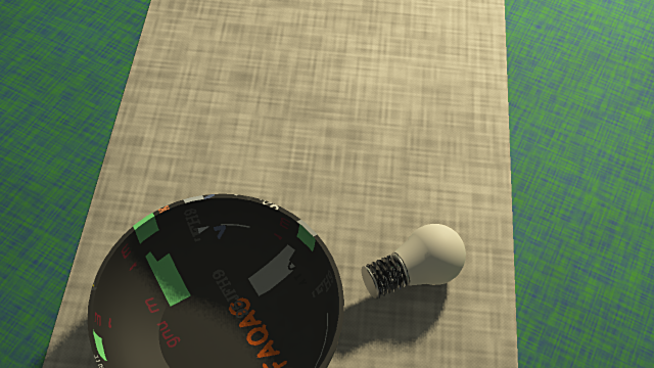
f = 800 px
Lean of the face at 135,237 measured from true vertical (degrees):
7
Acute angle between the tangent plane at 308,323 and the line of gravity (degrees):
55
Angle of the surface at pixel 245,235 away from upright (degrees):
45
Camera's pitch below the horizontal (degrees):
57
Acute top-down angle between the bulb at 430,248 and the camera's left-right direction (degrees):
26
